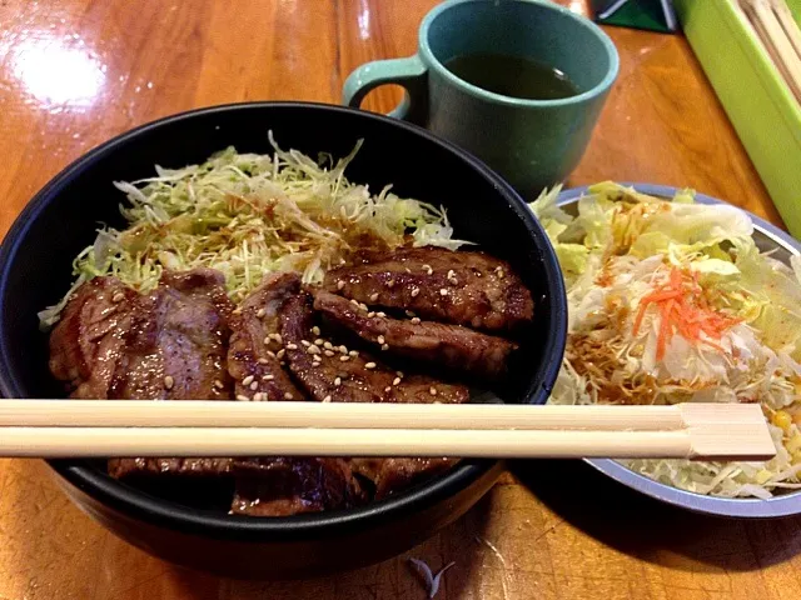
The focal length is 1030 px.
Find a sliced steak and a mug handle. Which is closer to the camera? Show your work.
Sliced steak: pixel (439, 288), depth ~ 33.5 cm
Mug handle: pixel (392, 75), depth ~ 39.5 cm
Depths: 33.5 < 39.5
Closer: sliced steak
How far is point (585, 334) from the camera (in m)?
0.41
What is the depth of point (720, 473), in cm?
37.4
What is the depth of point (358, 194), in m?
0.37
